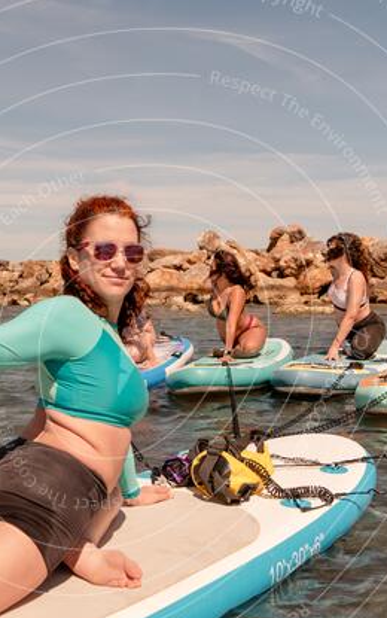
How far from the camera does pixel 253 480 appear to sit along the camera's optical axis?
6.54 m

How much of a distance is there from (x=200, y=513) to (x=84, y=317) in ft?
7.59

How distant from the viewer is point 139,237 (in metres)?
5.03

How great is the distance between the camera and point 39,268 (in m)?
40.2

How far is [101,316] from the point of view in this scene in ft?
16.0

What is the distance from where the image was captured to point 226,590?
508cm

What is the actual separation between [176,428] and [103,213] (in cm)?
745

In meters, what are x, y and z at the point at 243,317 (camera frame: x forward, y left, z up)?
(15.04, -0.91, -0.18)

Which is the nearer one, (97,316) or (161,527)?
(97,316)

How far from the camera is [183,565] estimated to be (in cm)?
506

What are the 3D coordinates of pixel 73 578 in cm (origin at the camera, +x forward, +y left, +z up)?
(474, 72, -163)

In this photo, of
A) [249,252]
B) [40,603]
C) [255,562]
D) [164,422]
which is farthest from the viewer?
[249,252]

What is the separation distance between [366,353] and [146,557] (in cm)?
1001

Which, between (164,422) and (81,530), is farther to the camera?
(164,422)

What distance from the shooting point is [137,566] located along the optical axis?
4866 mm

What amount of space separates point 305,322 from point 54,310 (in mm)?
24347

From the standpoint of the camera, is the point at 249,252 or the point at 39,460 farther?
the point at 249,252

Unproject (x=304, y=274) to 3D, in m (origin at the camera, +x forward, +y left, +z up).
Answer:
(35.32, -4.69, 1.40)

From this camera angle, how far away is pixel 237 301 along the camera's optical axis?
14097mm

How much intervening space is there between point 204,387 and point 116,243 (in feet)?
29.8

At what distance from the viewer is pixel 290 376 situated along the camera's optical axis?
13609 mm

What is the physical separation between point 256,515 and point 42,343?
2.68 meters

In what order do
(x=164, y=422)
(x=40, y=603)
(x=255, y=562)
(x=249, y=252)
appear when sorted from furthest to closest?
(x=249, y=252)
(x=164, y=422)
(x=255, y=562)
(x=40, y=603)
